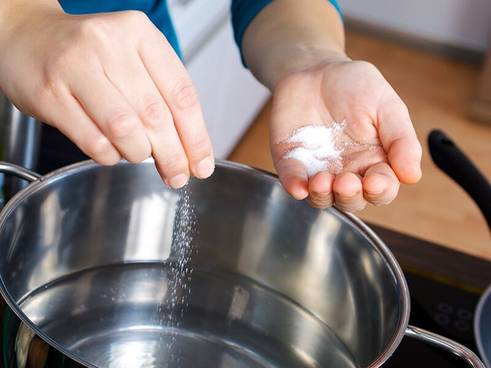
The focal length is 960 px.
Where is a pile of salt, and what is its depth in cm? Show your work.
Position in the image: (317, 147)
Opposite edges: (283, 157), (345, 126)
Size in the image = sqrt((345 - 283)**2 + (157 - 126)**2) = 69 px
Physical size ~ 4.3 cm
Distance from the camera = focal length * physical size / size in the image = 960 * 4.3 / 69 = 59.8 cm
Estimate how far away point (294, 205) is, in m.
0.586
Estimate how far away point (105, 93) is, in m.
0.459
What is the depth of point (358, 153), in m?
0.591
